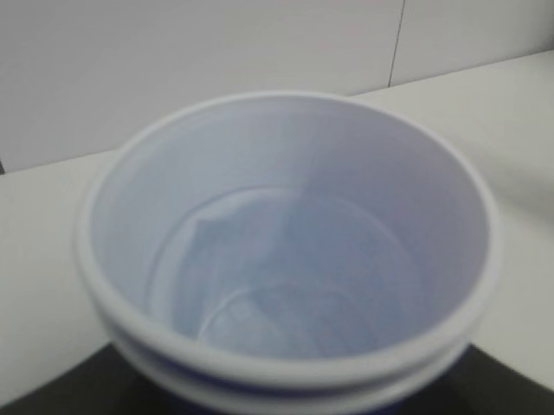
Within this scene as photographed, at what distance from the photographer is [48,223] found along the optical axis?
27.0 centimetres

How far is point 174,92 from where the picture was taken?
0.357 meters

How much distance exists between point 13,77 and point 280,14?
214mm

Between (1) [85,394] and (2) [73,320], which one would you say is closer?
(1) [85,394]

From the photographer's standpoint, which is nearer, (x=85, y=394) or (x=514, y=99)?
(x=85, y=394)

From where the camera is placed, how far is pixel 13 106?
11.71 inches

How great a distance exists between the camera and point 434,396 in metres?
0.071

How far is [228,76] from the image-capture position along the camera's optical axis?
0.377m

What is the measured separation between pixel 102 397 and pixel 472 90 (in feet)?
1.695

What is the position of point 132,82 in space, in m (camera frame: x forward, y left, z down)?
(0.334, 0.112, -0.087)

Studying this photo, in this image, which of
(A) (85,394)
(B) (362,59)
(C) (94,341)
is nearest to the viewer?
(A) (85,394)

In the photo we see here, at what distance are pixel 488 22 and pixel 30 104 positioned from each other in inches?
20.47

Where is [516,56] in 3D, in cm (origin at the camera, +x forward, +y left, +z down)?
(60.4, -33.6, -19.3)

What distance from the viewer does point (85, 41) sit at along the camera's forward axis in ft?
0.989

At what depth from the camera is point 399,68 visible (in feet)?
1.616

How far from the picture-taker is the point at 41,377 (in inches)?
7.27

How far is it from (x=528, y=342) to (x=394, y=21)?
352 mm
